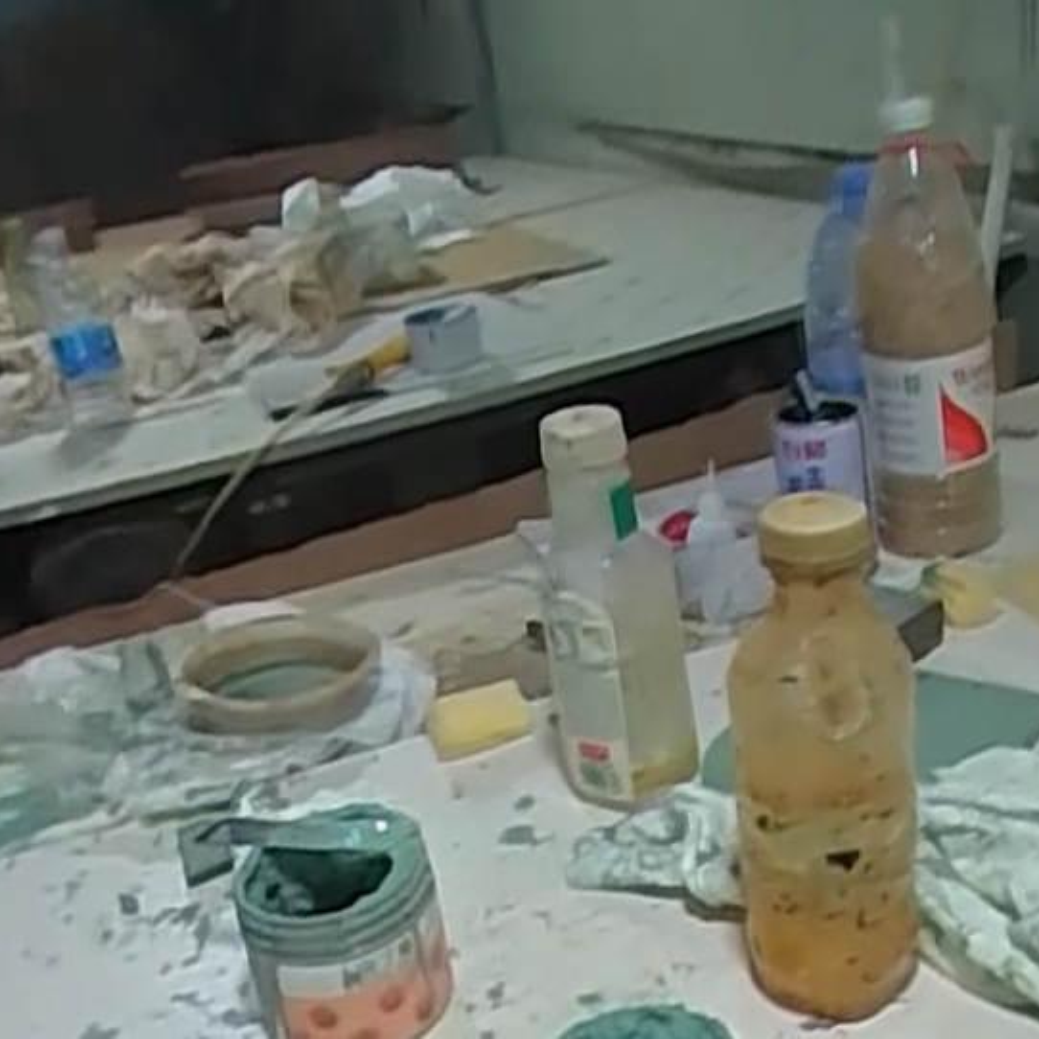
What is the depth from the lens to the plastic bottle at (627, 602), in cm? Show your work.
Opposite edges: (580, 405), (637, 800)
Real size across the line of sight ≈ 19.7 cm
Apparent size = √((637 − 580)² + (800 − 405)²) = 399 px
Focal length ≈ 1470 px
Depth = focal length × real size ÷ apparent size = 1470 × 19.7 ÷ 399 = 72.6 cm
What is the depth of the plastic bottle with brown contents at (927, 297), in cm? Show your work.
Opposite edges: (918, 96), (935, 557)
Real size across the line of sight ≈ 30.7 cm
Apparent size = √((935 − 918)² + (557 − 96)²) = 461 px
Depth = focal length × real size ÷ apparent size = 1470 × 30.7 ÷ 461 = 97.9 cm
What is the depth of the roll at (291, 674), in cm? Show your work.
Opposite edges: (177, 681), (380, 668)
Real size across the line of sight ≈ 12.6 cm
Apparent size = √((380 − 177)² + (681 − 668)²) = 203 px
Depth = focal length × real size ÷ apparent size = 1470 × 12.6 ÷ 203 = 91.2 cm
